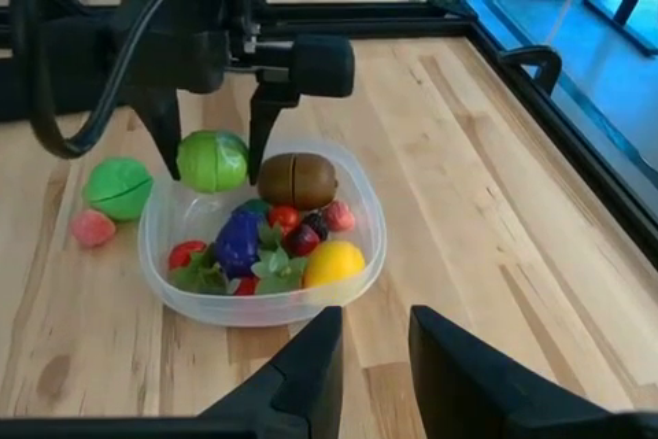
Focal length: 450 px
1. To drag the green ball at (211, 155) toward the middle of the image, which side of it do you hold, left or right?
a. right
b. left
a
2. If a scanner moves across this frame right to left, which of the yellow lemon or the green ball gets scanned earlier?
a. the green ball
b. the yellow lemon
b
